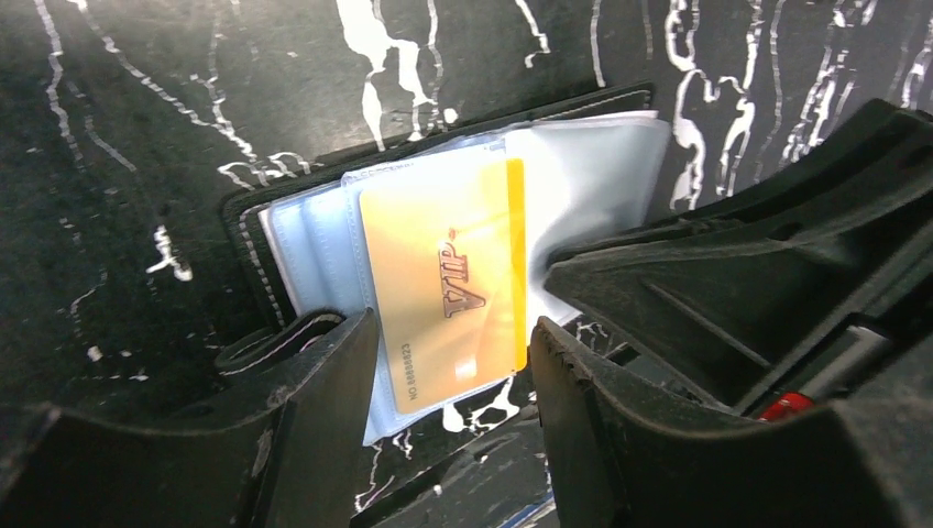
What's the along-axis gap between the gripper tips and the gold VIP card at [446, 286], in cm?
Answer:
1.5 cm
